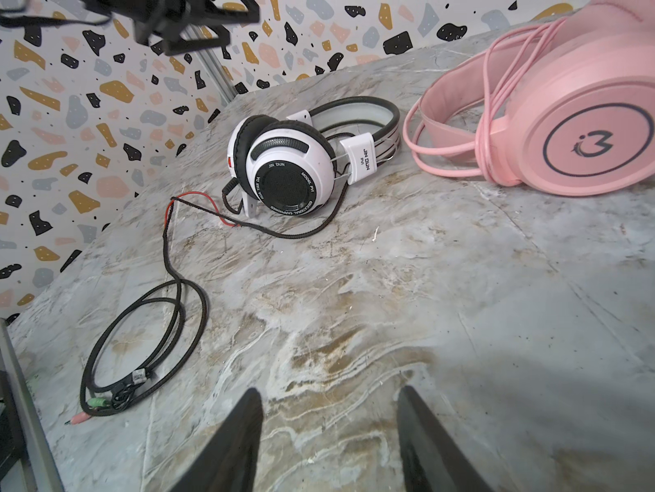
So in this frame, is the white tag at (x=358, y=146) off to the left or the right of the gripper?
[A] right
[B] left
[A]
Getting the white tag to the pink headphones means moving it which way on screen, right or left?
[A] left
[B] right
[B]
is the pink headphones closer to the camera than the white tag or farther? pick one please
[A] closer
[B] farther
[A]
